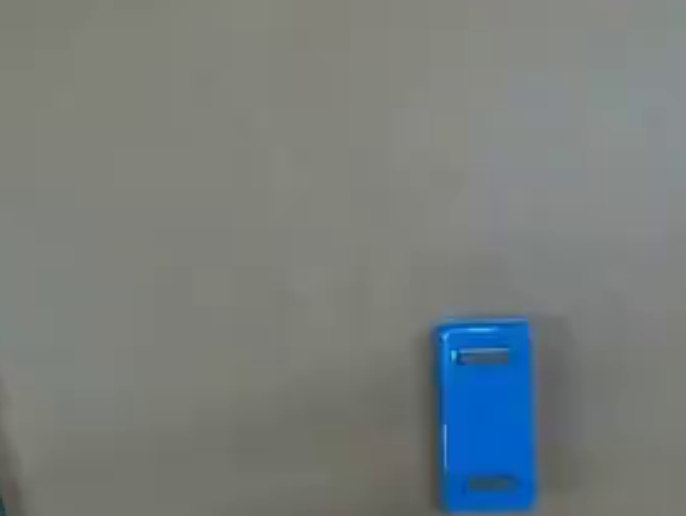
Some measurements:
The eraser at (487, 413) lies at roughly twenty-one inches from the camera.
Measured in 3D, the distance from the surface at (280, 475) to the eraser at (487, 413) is five inches.
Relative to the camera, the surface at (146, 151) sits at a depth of twenty-three inches.
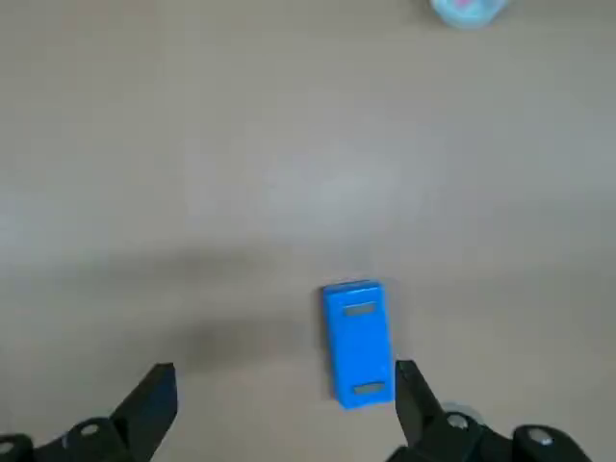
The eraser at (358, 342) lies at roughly thirteen inches from the camera.
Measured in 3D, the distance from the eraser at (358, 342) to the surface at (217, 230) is seven inches.
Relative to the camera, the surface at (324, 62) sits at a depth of fourteen inches.
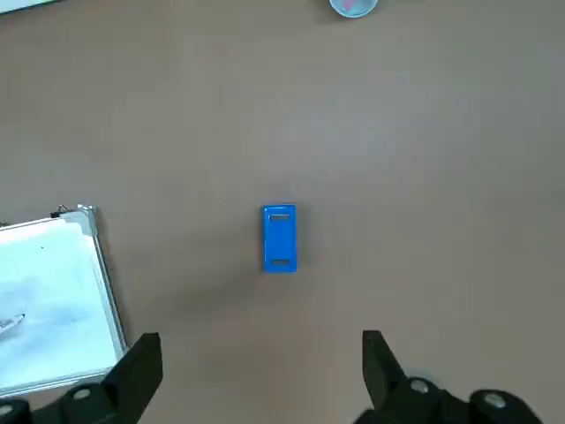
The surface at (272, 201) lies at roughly twenty-two inches from the camera.
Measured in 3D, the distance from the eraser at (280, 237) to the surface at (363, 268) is six inches.
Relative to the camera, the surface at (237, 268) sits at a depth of twenty-three inches.
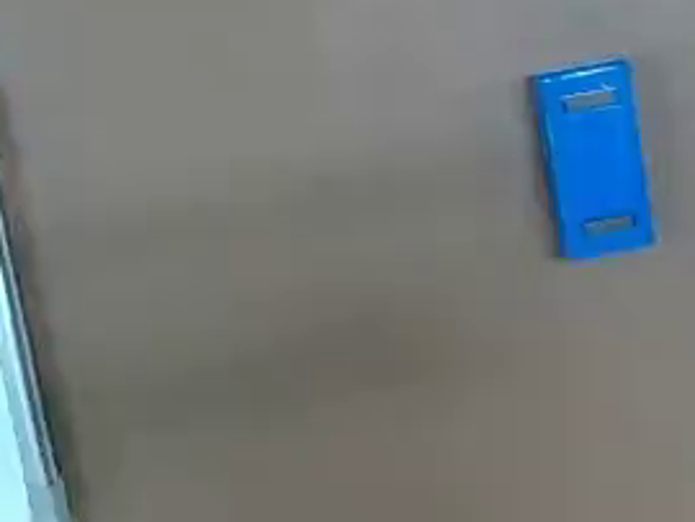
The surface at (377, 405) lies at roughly twenty-five inches from the camera.
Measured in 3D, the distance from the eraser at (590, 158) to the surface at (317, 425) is nine inches.
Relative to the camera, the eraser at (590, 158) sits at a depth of twenty-two inches.
